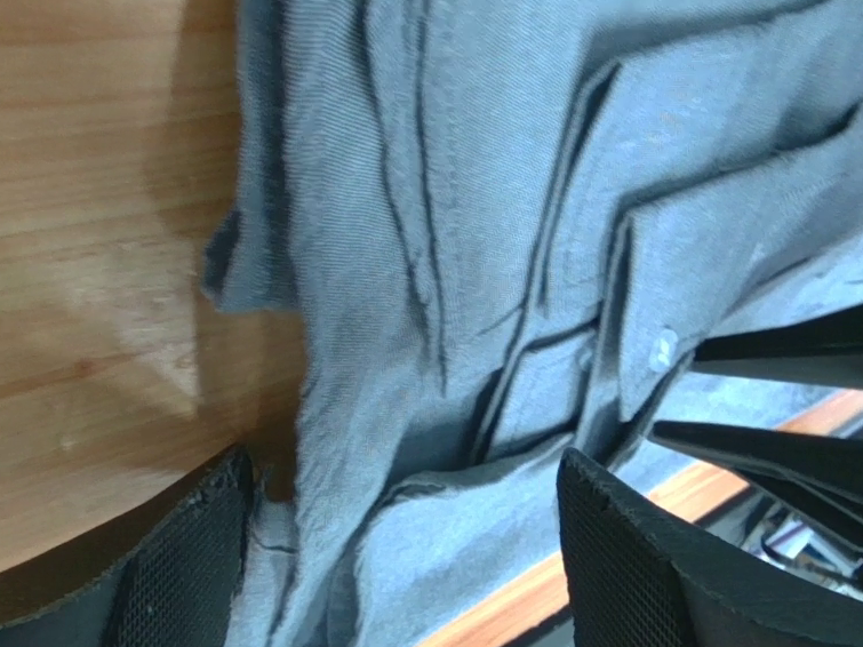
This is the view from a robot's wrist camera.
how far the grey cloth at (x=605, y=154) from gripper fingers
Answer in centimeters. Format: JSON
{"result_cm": 7.2}
